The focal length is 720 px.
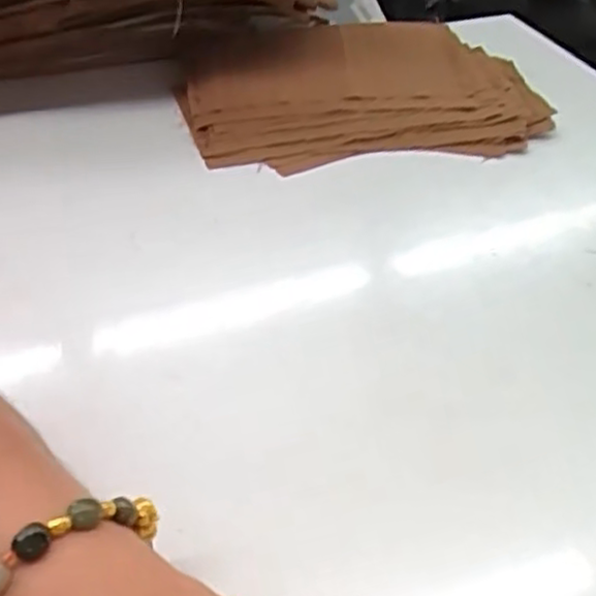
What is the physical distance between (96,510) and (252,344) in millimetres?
281

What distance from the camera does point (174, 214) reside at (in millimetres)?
465

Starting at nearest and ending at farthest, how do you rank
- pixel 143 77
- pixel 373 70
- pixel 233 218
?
pixel 233 218 → pixel 373 70 → pixel 143 77

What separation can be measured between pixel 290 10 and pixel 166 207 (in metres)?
0.19

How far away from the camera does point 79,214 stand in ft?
1.51

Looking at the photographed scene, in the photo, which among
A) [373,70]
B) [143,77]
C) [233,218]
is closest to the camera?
[233,218]

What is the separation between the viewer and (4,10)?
0.46m

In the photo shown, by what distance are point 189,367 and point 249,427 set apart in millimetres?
62

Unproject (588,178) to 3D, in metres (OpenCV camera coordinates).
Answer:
(0.197, -0.081, 0.481)

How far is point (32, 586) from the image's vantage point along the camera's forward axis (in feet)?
0.66

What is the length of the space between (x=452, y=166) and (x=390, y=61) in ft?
0.36

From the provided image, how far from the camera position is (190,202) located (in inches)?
18.24

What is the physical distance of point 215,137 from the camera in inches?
19.13

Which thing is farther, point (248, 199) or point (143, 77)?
point (143, 77)

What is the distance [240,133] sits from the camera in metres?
0.49

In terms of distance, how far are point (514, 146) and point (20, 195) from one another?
0.33 metres

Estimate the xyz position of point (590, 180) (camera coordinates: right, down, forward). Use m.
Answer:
(0.197, -0.080, 0.479)

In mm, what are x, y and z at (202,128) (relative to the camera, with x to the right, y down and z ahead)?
(-65, -117, 494)

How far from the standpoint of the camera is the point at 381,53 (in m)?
0.54

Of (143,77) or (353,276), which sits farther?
(143,77)

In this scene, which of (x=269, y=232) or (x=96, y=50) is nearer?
(x=269, y=232)

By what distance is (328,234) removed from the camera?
469 mm

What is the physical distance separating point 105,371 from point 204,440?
0.09 metres
